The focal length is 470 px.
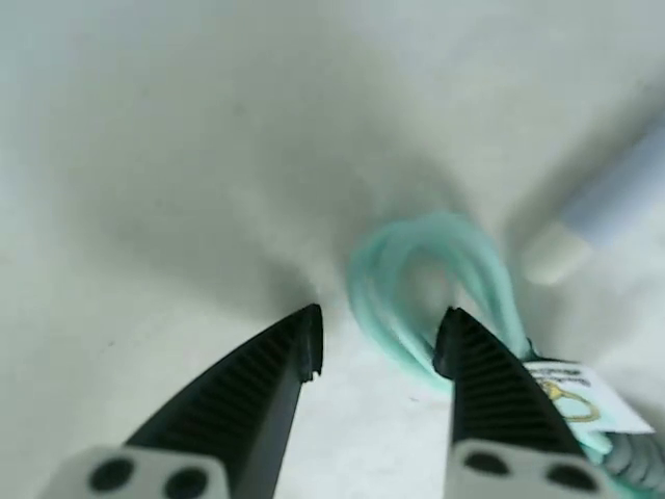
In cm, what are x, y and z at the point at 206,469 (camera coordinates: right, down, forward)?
(-2.2, 3.6, 7.7)

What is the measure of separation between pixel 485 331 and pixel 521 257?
29mm

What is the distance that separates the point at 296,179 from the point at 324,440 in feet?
0.270

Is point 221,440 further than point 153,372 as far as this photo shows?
No

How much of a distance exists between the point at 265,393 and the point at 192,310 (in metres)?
0.045

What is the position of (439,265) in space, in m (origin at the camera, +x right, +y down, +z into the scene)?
(0.027, 0.004, 0.131)

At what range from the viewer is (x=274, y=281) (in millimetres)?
131

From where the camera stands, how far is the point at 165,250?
0.419 feet

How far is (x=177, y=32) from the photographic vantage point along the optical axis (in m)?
0.110

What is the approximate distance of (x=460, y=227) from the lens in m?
0.125

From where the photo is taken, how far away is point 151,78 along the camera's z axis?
113 millimetres

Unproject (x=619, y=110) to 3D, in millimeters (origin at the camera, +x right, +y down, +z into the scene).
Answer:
(70, -35, 118)

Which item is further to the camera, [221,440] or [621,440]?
[621,440]

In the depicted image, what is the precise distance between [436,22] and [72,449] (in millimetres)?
163

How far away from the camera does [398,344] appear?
5.33 inches

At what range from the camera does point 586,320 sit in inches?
5.49

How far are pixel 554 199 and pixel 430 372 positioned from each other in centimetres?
5.9

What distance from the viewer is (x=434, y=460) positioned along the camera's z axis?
0.492 ft

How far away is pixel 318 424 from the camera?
0.145 metres

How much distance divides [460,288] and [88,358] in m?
0.110
